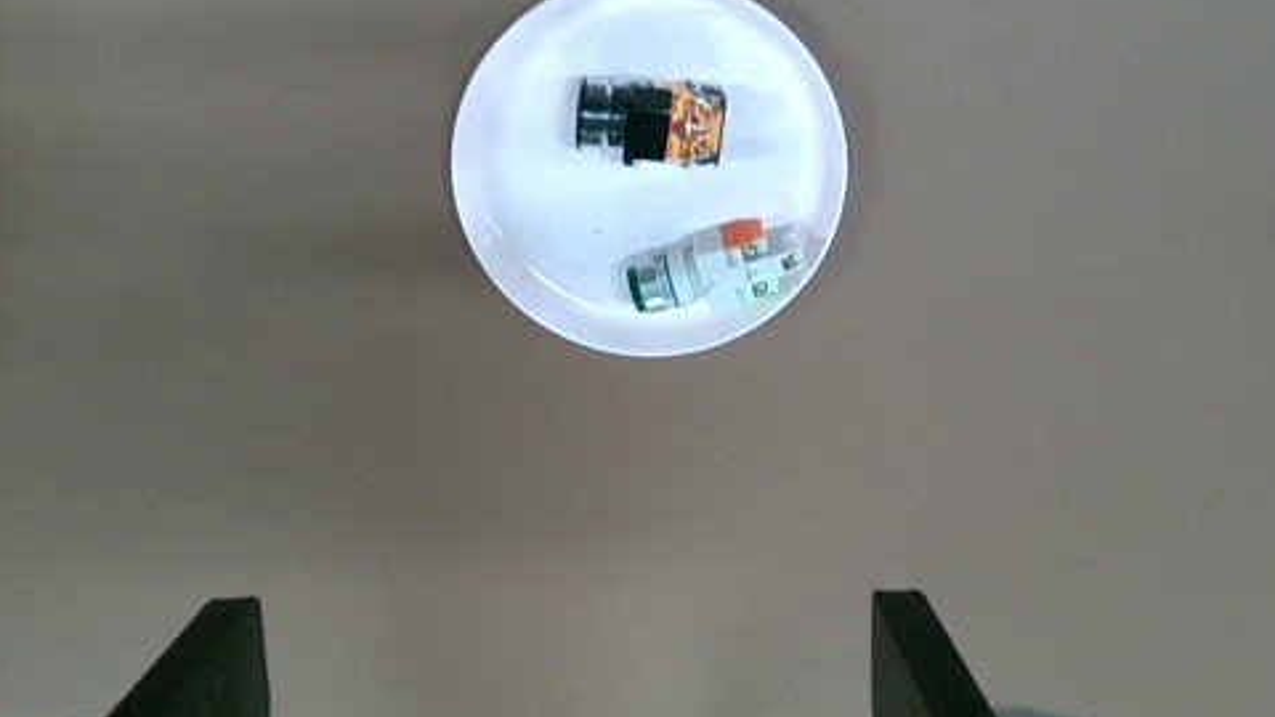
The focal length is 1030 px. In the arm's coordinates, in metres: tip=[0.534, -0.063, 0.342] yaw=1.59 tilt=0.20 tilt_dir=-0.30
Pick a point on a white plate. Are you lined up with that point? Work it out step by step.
White plate: pixel (556, 219)
Spot straight below the gripper: (648, 158)
Gap right in the picture ≈ -0.046 m
Gap up in the picture ≈ -0.036 m
Picture right, in the arm's axes = (cos(yaw), sin(yaw)) = (cos(1.59), sin(1.59)) = (-0.019, 1.000)
Picture up, in the arm's axes = (-sin(yaw), cos(yaw)) = (-1.000, -0.019)
Move = gap right * picture right + gap up * picture up = -0.046 * (-0.019, 1.000) + (-0.036) * (-1.000, -0.019) = (0.037, -0.045) m
Goal = tip + move = (0.534, -0.063) + (0.037, -0.045) = (0.571, -0.108) m
Distance to move = sqrt(0.037^2 + (-0.045)^2) = 0.058 m
Lined up (within 0.02 m)? 0.058 >= 0.02, so no
